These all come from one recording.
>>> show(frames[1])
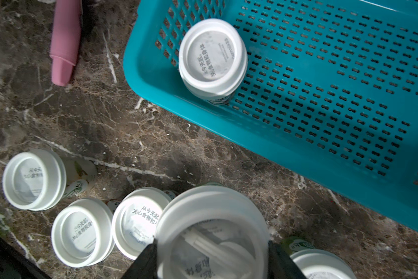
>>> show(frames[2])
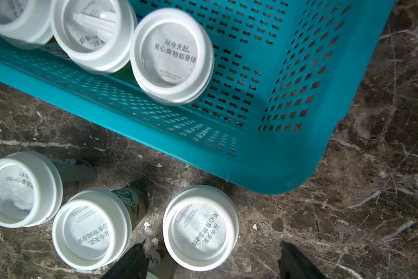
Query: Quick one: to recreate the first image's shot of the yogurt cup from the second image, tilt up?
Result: no
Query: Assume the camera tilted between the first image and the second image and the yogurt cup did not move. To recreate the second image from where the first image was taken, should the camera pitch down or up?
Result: up
